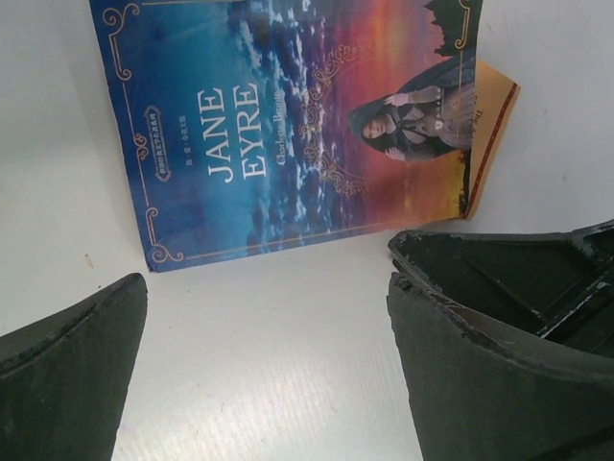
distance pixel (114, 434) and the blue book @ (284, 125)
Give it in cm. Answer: approx 17.1 centimetres
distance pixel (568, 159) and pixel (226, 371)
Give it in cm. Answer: approx 34.3 centimetres
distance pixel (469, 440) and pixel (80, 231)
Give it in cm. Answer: approx 22.8 centimetres
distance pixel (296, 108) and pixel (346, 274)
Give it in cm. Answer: approx 13.0 centimetres
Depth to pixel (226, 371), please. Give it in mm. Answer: It's roughly 273 millimetres from the lens.
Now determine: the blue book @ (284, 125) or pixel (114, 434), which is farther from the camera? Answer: the blue book @ (284, 125)
